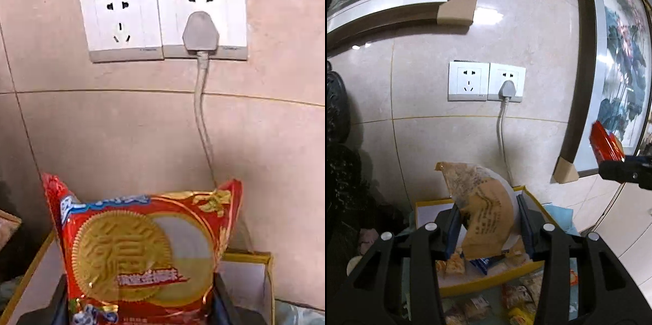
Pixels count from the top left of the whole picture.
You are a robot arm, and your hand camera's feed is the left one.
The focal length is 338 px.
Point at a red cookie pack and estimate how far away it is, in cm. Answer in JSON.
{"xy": [141, 256], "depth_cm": 9.8}
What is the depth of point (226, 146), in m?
0.364
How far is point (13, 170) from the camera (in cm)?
51.8
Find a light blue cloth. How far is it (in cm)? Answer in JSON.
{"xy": [312, 321], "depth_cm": 42.7}
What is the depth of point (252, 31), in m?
0.278
